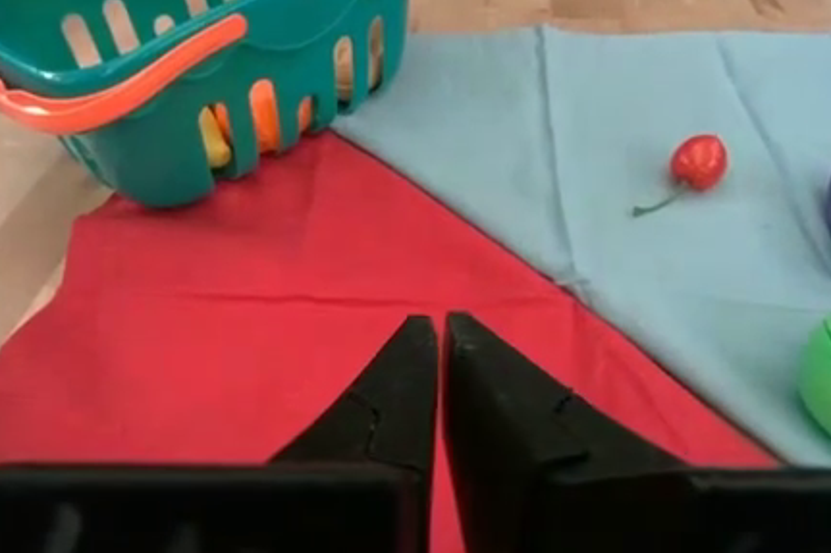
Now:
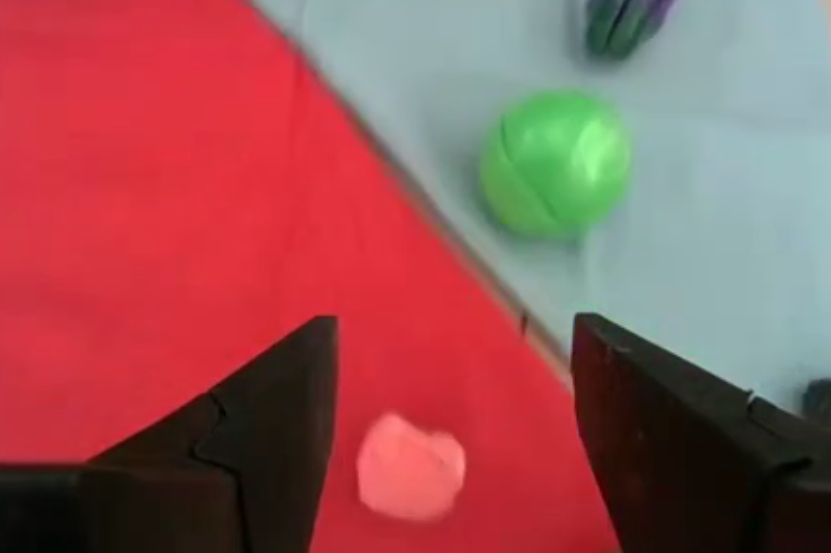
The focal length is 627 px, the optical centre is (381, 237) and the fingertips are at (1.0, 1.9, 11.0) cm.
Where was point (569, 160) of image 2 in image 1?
out of view
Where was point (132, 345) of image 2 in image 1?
out of view
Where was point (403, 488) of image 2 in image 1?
out of view
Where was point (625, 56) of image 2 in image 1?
out of view
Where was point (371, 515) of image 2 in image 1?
out of view
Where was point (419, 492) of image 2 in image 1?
out of view
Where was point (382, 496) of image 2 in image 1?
out of view
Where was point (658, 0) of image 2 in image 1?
out of view
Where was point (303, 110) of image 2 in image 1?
[590, 346]
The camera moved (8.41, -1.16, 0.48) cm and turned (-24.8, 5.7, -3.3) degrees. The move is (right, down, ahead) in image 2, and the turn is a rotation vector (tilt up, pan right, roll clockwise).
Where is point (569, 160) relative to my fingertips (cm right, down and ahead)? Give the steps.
Same point in image 1: out of view, so can't triangulate
Depth by eye: about 19.0 cm
Right of the camera = (x - centre x) * depth / focal length = (569 - 381) * 19.0 / 627 = 5.7 cm
Down from the camera = (y - centre y) * depth / focal length = (160 - 237) * 19.0 / 627 = -2.3 cm
Offset = (right, down, depth) - fingertips = (5.7, -2.3, 19.0) - (1.0, 1.9, 11.0) = (4.7, -4.2, 8.0) cm
Would closing now pinch that exact spot? no
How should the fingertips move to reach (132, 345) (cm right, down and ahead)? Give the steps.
Same point in image 1: out of view, so can't triangulate
Depth by eye: about 19.2 cm
Right of the camera = (x - centre x) * depth / focal length = (132 - 381) * 19.2 / 627 = -7.6 cm
Down from the camera = (y - centre y) * depth / focal length = (345 - 237) * 19.2 / 627 = 3.3 cm
Offset = (right, down, depth) - fingertips = (-7.6, 3.3, 19.2) - (1.0, 1.9, 11.0) = (-8.6, 1.4, 8.2) cm
Would closing now pinch that exact spot? no
